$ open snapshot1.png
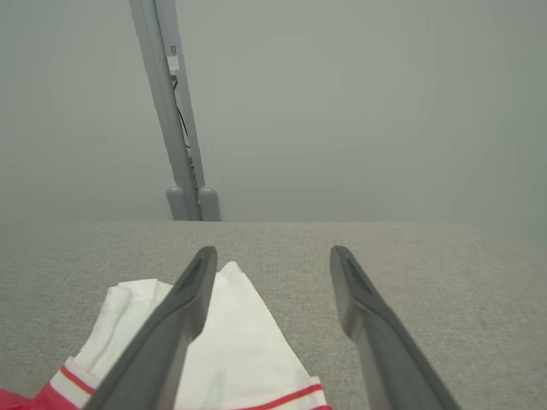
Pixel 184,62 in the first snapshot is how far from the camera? 48.6cm or so.
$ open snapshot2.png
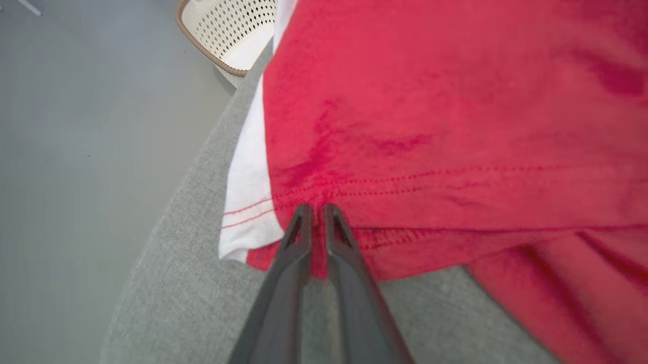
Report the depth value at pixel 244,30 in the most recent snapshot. That's 53.9cm.
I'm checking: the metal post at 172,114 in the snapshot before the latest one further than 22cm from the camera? yes
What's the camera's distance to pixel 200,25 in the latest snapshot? It's roughly 48.6cm from the lens.
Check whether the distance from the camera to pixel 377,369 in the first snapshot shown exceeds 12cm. no
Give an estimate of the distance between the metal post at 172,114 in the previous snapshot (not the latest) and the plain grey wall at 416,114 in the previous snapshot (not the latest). I'd say 44.5cm.
